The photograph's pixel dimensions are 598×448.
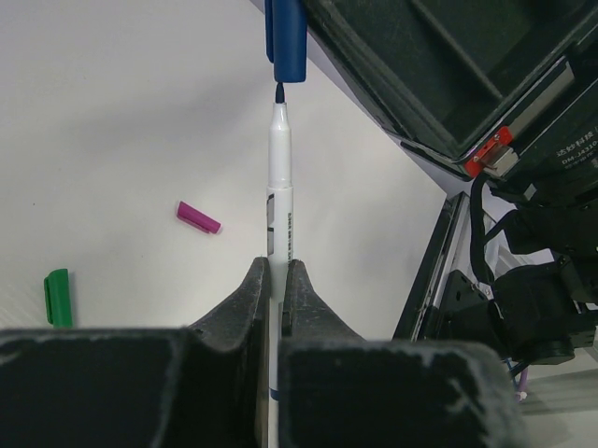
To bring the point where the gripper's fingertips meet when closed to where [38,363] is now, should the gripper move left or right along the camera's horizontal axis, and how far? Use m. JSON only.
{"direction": "left", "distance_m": 0.025}

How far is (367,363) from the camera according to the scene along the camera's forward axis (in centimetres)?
3.3

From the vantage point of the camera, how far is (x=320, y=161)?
475 millimetres

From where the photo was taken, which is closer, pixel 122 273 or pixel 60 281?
pixel 60 281

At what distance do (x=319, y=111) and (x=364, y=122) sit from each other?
3.63 inches

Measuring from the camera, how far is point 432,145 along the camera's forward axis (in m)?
0.135

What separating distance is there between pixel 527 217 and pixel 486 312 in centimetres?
21.4

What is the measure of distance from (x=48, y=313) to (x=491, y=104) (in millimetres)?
277

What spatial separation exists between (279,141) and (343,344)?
0.102 m

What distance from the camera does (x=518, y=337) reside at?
0.338 meters

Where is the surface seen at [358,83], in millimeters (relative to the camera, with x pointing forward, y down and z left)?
(138, -54, -23)

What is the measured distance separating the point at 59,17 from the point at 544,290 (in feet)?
1.779

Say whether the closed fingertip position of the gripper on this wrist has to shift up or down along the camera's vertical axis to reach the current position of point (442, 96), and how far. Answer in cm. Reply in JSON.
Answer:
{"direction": "up", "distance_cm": 6.3}

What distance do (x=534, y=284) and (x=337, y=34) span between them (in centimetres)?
32.7

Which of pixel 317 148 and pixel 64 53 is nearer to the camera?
pixel 64 53

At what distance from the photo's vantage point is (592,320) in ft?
0.991

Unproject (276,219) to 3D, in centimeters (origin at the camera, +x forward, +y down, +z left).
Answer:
(13.3, -0.2, 0.8)

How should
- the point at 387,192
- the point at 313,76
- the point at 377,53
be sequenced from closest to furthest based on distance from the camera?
the point at 377,53
the point at 387,192
the point at 313,76

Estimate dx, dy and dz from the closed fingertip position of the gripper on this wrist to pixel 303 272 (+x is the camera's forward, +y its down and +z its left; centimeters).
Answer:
(-1.9, -0.2, -0.1)

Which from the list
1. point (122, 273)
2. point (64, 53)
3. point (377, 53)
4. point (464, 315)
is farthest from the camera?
point (464, 315)

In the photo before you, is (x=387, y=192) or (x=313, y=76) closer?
(x=387, y=192)

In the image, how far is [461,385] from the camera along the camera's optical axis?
1.26 inches

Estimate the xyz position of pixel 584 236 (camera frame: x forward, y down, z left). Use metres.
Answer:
(0.194, 0.005, -0.154)

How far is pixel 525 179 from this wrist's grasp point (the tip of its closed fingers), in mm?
115

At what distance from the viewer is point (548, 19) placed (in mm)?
122

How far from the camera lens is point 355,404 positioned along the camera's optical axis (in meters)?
0.031

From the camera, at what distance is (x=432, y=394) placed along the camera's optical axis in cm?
3.2
